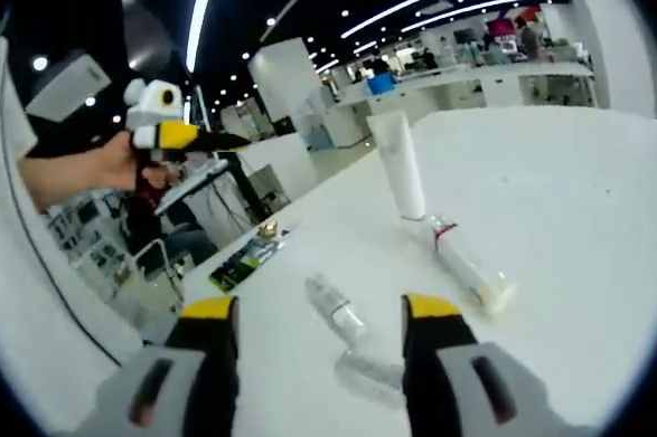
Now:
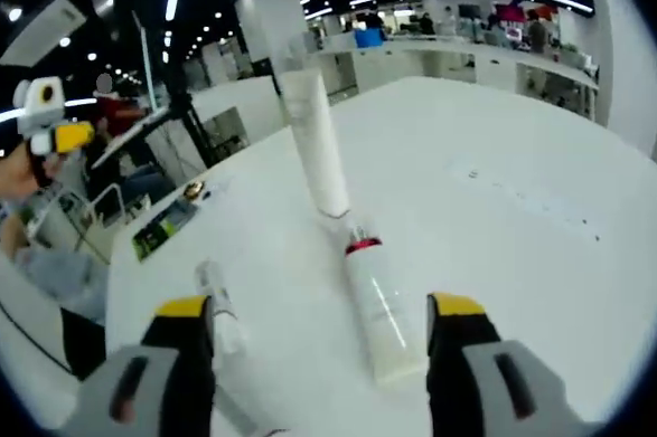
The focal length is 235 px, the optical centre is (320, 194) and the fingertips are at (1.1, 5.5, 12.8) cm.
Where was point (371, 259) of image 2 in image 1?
[453, 237]
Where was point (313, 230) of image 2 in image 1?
[398, 236]
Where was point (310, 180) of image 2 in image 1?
[398, 194]
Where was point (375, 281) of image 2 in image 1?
[459, 251]
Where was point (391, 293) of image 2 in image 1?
[473, 256]
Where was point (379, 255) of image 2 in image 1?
[458, 234]
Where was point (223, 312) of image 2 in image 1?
[346, 303]
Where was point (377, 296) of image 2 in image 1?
[463, 261]
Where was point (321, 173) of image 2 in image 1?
[408, 186]
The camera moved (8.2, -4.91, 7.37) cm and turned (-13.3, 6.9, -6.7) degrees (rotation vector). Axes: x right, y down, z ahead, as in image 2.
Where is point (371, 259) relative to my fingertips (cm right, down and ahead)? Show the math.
Match in image 1: (453, 237)
Lens distortion: too large to triangulate
Depth by eye ≈ 19.7 cm
Right of the camera ≈ 4.4 cm
Down from the camera ≈ 5.8 cm
From the fingertips = (right, down, depth) - fingertips = (4.4, 5.8, 19.7) - (1.1, 5.5, 12.8) = (3.3, 0.3, 6.9) cm
Would closing now pinch that exact spot? no
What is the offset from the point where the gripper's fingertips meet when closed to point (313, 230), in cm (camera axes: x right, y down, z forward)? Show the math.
Match in image 1: (398, 236)
Lens distortion: too large to triangulate
Depth by eye ≈ 29.0 cm
Right of the camera ≈ -0.8 cm
Down from the camera ≈ 4.6 cm
From the fingertips = (right, down, depth) - fingertips = (-0.8, 4.6, 29.0) - (1.1, 5.5, 12.8) = (-1.9, -0.9, 16.2) cm
Would closing now pinch that exact spot? no
